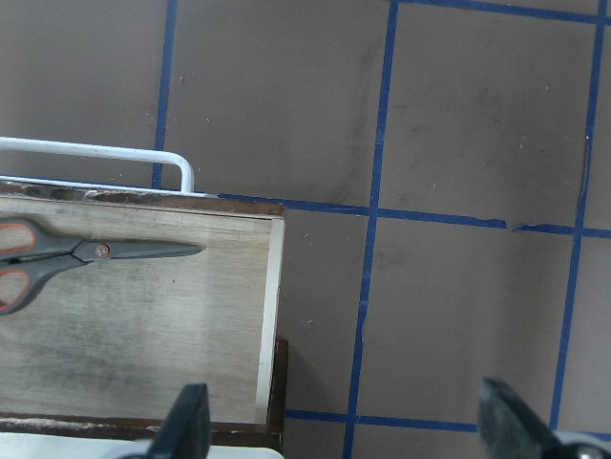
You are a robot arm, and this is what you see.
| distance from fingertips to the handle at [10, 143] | 32.0 cm |
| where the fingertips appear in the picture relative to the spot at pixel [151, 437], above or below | above |
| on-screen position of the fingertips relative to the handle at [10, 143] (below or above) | below |
